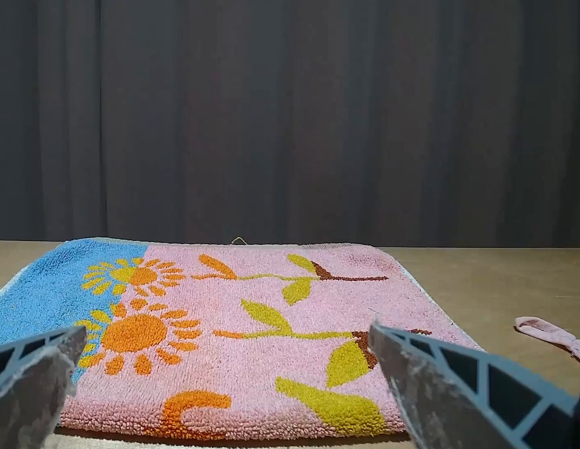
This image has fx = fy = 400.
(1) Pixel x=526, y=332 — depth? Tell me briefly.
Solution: It's roughly 12.9 in from the lens.
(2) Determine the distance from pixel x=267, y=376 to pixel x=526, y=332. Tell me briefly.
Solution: They're about 9.0 in apart.
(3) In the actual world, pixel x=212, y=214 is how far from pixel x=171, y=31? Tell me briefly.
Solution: It comes to 17.7 in.
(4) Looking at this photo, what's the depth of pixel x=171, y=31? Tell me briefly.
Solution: Somewhere near 34.6 in.
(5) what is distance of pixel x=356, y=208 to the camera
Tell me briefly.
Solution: Looks like 41.5 in.
